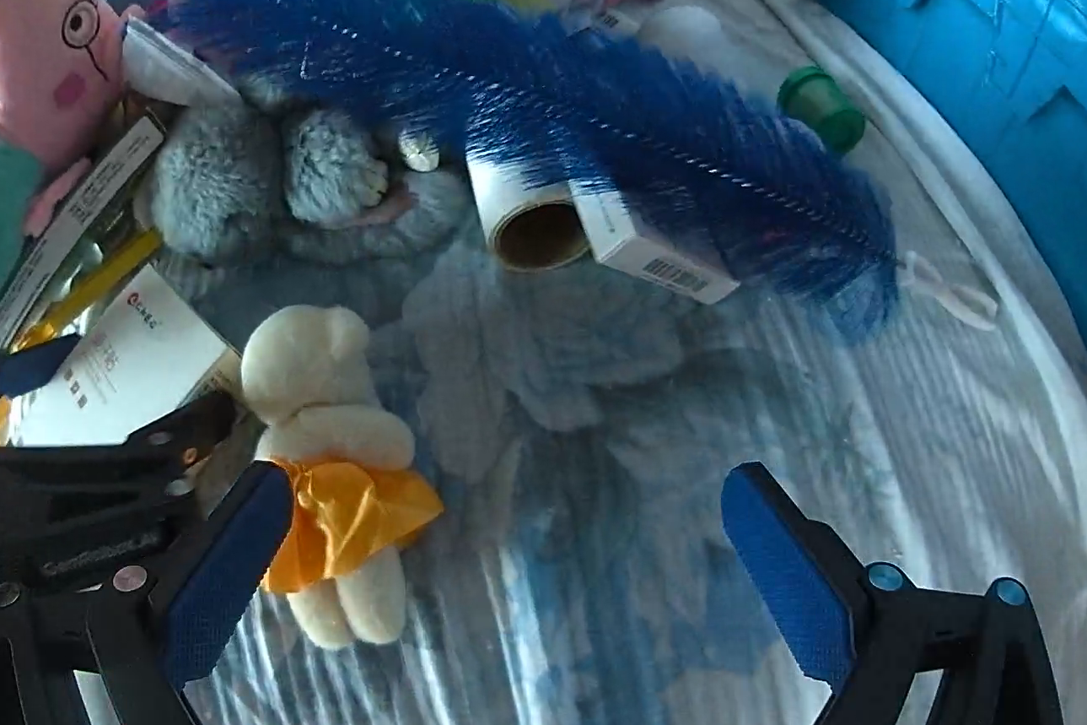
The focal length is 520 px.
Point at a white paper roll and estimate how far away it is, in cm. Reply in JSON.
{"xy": [535, 230], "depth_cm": 22.2}
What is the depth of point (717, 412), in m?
0.177
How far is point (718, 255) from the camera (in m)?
0.194
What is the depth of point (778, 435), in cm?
16.9
